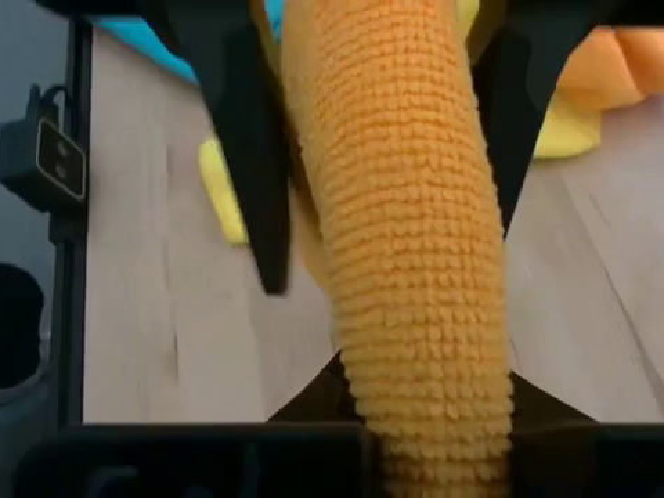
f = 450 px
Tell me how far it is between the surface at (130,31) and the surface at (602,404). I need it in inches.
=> 17.0 inches
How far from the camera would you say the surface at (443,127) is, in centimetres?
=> 6.5 centimetres
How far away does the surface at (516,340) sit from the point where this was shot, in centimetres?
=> 26.6 centimetres
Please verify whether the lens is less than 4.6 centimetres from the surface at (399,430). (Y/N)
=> N
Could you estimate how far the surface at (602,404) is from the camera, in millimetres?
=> 246 millimetres
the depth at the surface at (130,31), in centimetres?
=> 37.1 centimetres
